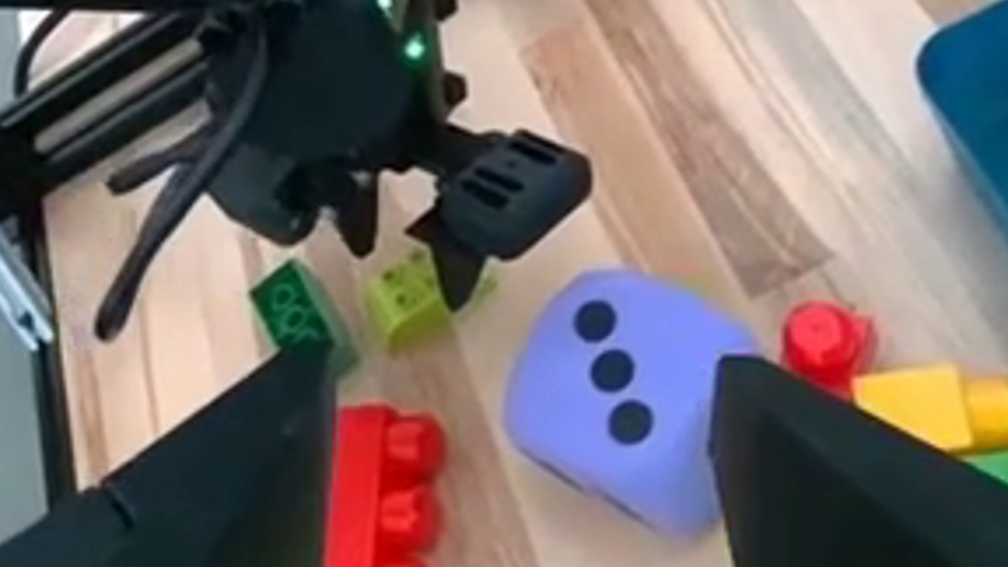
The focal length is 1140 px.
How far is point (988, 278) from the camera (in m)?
0.455
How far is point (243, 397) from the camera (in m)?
0.092
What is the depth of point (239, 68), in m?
0.353
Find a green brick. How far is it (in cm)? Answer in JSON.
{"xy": [288, 295], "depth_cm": 58.4}
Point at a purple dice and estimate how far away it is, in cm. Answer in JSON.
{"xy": [631, 341], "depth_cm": 42.7}
